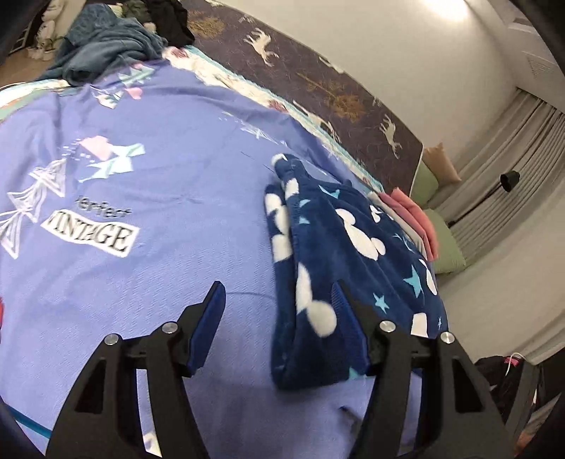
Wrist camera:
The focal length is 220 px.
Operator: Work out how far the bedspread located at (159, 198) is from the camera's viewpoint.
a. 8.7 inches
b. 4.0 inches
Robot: a
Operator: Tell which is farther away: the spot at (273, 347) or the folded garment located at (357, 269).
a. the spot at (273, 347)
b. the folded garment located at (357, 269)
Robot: b
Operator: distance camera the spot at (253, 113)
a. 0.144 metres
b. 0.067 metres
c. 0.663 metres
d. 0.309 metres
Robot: c
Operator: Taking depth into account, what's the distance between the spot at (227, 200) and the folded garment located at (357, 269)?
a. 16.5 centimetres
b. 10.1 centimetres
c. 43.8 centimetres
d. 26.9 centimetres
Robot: a
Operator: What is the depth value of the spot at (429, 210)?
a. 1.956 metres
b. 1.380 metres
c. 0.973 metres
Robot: b
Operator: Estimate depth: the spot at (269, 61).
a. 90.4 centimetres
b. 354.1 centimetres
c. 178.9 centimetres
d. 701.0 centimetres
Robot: a
